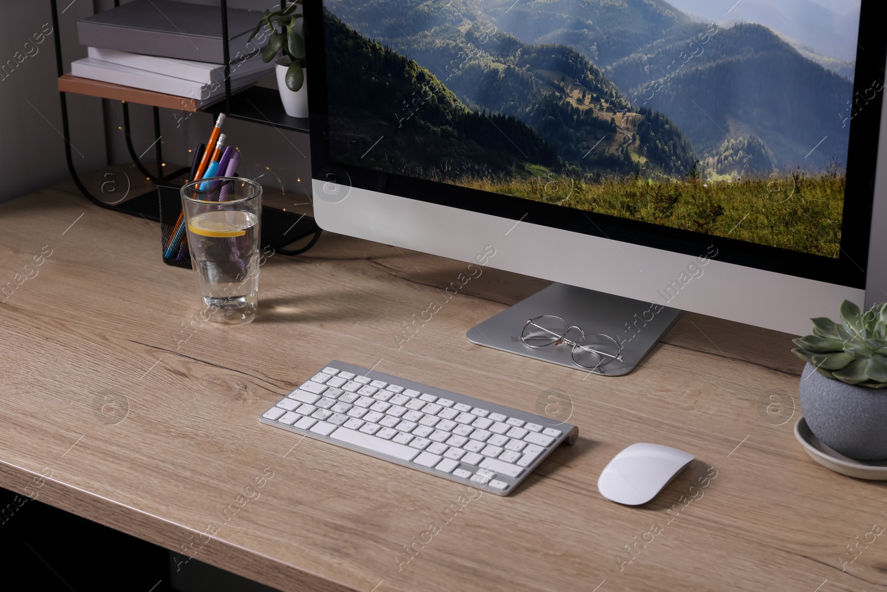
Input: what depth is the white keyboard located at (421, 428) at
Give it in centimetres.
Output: approximately 109.2 cm
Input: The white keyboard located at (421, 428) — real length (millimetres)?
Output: approximately 250 mm
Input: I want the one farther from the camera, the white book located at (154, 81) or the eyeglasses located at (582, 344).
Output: the white book
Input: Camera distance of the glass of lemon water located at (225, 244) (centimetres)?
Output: approximately 126.7 cm
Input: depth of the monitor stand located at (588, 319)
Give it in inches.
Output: approximately 50.0 in
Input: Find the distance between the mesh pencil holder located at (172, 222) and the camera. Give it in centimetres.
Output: approximately 138.5 cm
